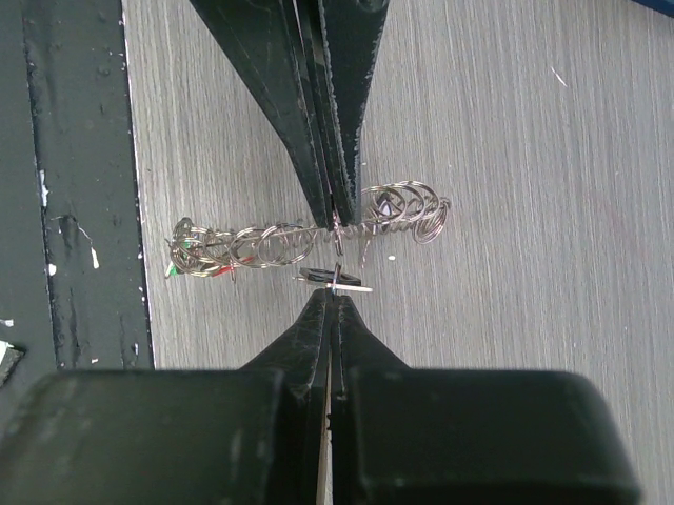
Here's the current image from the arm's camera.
Tell me how far into the scene the point at column 193, row 167 sits, measured from the camera.
1. 0.301m
2. 0.145m
1

Is the distance from the camera to the point at column 322, row 195 smaller than the distance from the camera to the point at column 415, row 355?
1. No
2. Yes
2

depth of the point at column 642, row 170
1. 0.147m
2. 0.410m
3. 0.246m
4. 0.686m
2

Please give distance of the point at column 630, row 87 from the point at column 582, row 161.
1. 0.096m
2. 0.051m
1

Tell me the distance from the viewpoint to the point at column 350, row 214.
1. 0.295m
2. 0.138m
2

How far is the point at column 630, row 87 from where the picture was taken?
1. 0.406m
2. 0.782m
3. 1.509m
1

